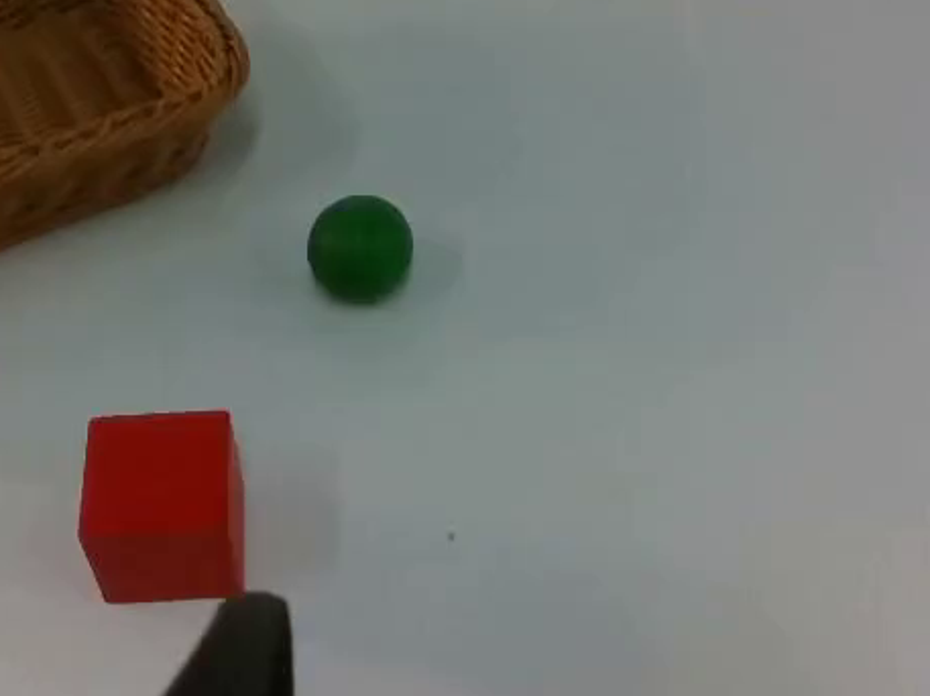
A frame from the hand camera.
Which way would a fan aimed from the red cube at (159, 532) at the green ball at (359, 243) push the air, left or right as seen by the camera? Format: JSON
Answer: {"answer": "right"}
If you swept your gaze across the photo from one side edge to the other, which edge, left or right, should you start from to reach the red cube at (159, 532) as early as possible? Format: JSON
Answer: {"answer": "left"}
